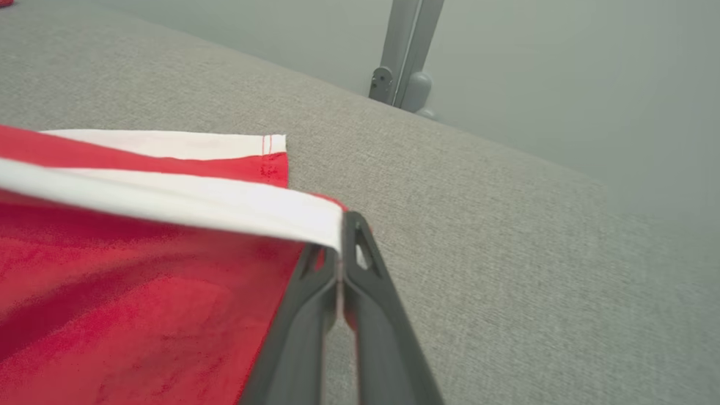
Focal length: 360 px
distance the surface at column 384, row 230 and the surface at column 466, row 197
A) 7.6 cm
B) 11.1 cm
A)
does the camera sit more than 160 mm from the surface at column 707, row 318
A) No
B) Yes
B)
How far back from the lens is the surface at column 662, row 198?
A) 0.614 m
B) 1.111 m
A)
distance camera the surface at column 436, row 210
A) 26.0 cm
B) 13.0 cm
A)
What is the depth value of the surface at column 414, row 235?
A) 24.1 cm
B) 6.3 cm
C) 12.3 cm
A)
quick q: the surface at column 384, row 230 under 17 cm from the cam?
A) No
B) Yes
A)
